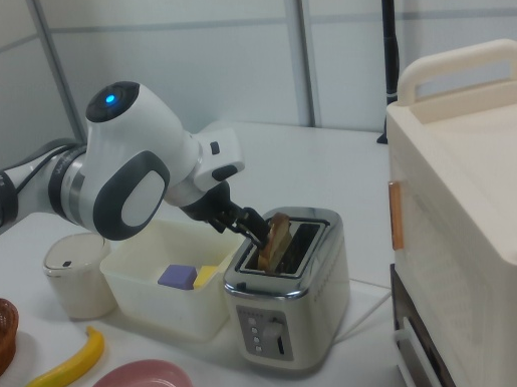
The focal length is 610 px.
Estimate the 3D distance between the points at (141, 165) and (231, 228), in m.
0.23
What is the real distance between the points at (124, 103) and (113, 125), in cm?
2.8
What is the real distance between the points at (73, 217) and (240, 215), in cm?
24.0
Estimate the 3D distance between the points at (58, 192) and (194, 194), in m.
0.17
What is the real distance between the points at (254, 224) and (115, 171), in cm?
24.7
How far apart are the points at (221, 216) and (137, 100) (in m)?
0.25
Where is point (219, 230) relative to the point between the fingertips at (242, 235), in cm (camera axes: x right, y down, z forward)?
-3.6, -0.8, 1.9
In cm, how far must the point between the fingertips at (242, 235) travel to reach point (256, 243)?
5.1
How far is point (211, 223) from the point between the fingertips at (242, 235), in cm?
5.2
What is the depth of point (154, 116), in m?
0.69
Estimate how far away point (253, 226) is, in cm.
85.3
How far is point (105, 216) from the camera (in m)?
0.69
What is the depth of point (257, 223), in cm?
85.5
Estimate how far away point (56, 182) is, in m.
0.73
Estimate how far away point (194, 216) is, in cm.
84.2
